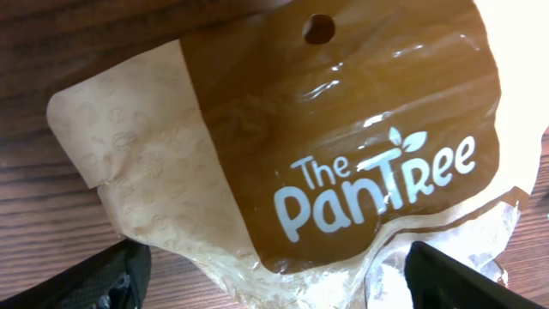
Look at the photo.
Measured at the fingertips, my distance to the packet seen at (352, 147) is 1.8 in.
